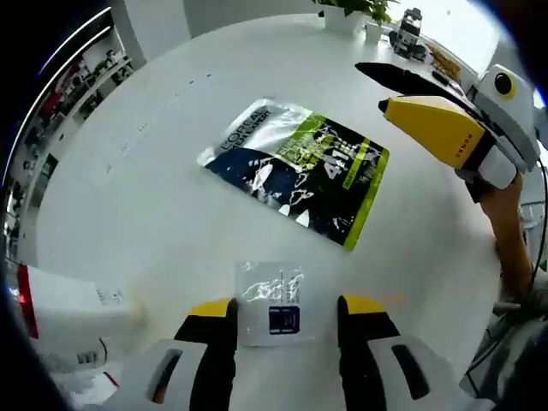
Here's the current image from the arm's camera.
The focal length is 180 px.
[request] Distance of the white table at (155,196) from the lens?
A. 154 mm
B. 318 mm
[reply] A
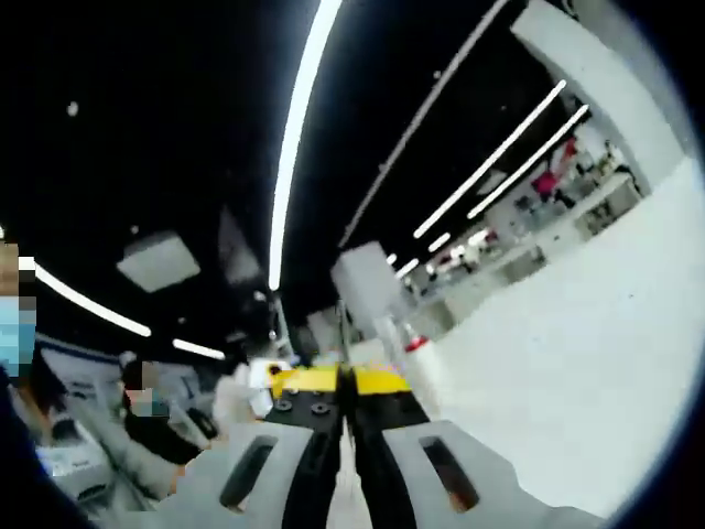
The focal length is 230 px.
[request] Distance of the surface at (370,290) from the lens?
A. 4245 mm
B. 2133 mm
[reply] A
